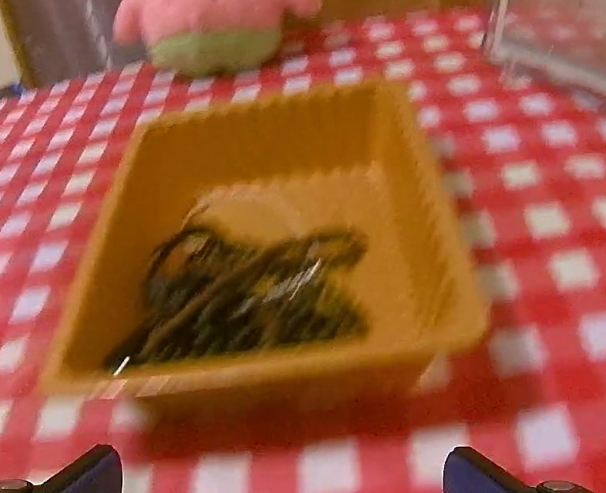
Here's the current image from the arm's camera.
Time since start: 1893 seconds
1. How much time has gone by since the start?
1893 seconds
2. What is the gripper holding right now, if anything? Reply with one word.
Nothing
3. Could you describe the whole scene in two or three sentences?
A blurry view shows a yellow-orange tray on a red and white checkered tablecloth, with a dark, tangled bundle lying inside it. Behind the tray is a soft-looking pink and green object, and part of a clear or pale object shows at the upper right. The dark tips of the gripper are visible at the bottom corners.
4. Depth reading at the orange plastic tray at (x=447, y=261)? Give it in millimetres. No need to be exact.
276
5. Roughly how far is the orange plastic tray at (x=447, y=261) from point (x=300, y=365) in the actual scene? Give it in millimetres. No need to be exact.
90
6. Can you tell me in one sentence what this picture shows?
A yellow-orange plastic tray with a dark, tangled bundle inside sits on a red and white checkered tablecloth.
